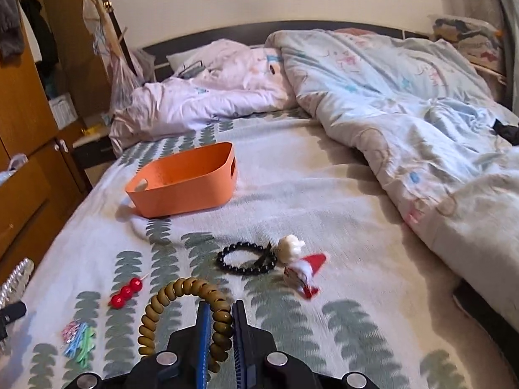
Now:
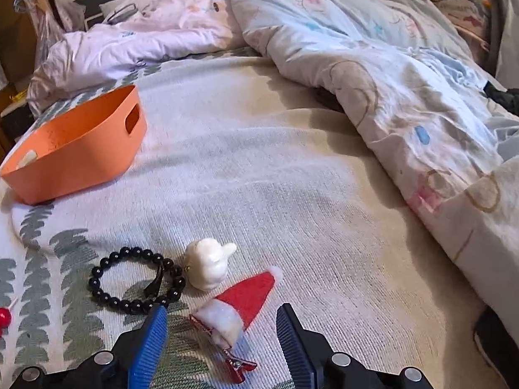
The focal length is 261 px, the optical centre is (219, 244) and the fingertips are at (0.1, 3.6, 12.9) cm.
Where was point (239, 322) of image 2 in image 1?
[311, 270]
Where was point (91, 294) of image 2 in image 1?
[217, 267]
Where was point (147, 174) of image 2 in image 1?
[244, 204]
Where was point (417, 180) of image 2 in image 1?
[409, 205]
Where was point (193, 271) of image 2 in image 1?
[283, 252]
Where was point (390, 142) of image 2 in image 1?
[394, 184]
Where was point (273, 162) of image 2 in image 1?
[324, 200]
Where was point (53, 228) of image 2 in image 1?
[179, 231]
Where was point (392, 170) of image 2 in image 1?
[396, 201]
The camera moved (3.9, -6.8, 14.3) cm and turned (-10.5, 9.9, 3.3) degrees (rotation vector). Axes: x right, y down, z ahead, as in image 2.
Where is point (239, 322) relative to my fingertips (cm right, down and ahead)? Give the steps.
Match in image 1: (311, 270)
Lens distortion: small
Without the rotation = (311, 270) rotated by (10.5, -9.9, -3.3) degrees = (263, 218)
Shift in y = 218 - 322 = -104 px
Pixels from centre = 218 - 244 = -26 px
Depth = (focal length * move down - pixels from centre * move ahead) / shift = (261 * (-6.8) - (-26) * 14.3) / (-104) = (-1774.8 - (-371.8)) / (-104) = -1403 / (-104) = 13.5 cm
Right of the camera ≈ 1.1 cm
Down from the camera ≈ 4.2 cm
Offset = (right, down, depth) - fingertips = (1.1, 4.2, 13.5) - (0.1, 3.6, 12.9) = (1.0, 0.6, 0.6) cm
Between the fingers? yes
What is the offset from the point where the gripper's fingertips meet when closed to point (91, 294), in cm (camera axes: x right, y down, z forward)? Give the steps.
Match in image 1: (217, 267)
Lens distortion: too large to triangulate
Depth by eye ≈ 18.1 cm
Right of the camera ≈ -9.9 cm
Down from the camera ≈ 3.9 cm
Offset = (right, down, depth) - fingertips = (-9.9, 3.9, 18.1) - (0.1, 3.6, 12.9) = (-10.0, 0.3, 5.2) cm
Between the fingers? no
